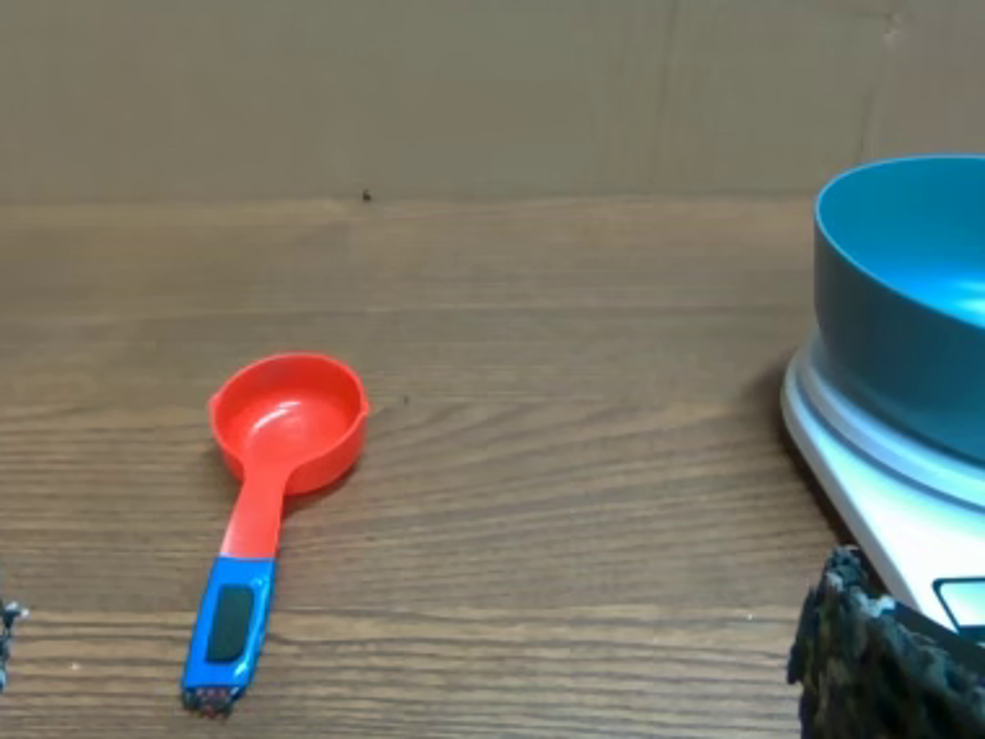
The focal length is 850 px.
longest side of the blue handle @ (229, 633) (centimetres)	5
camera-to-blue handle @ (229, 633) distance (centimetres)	27
